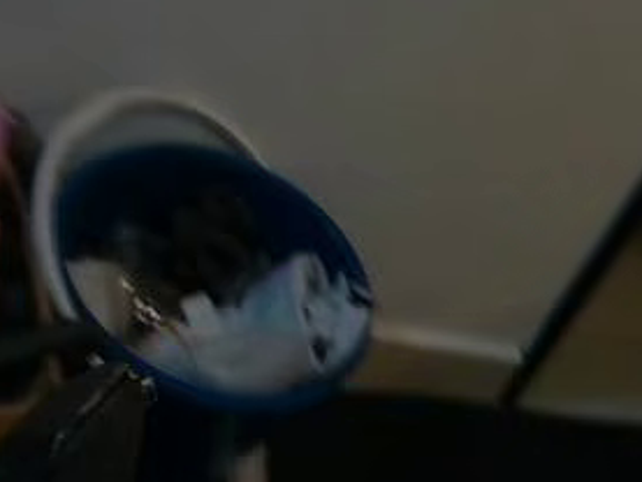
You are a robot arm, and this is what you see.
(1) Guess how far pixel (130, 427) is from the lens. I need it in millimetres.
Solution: Estimated at 107 mm.
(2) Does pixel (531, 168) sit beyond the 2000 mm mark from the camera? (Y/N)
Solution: N.
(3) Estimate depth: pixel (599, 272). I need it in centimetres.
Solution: Roughly 108.3 cm from the viewpoint.
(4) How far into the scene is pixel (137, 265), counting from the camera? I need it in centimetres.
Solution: Estimated at 80.9 cm.
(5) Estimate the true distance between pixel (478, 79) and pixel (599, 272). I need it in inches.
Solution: About 12.6 in.
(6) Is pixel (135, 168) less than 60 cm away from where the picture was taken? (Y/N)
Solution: N.
